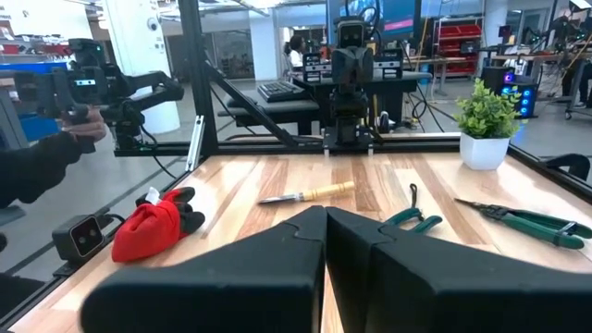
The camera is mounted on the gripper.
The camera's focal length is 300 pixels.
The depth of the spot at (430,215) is 0.46 m.
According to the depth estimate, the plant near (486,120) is 0.56 m from the camera.
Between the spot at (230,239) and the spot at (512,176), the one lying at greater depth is the spot at (512,176).
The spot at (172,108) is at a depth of 4.02 m.
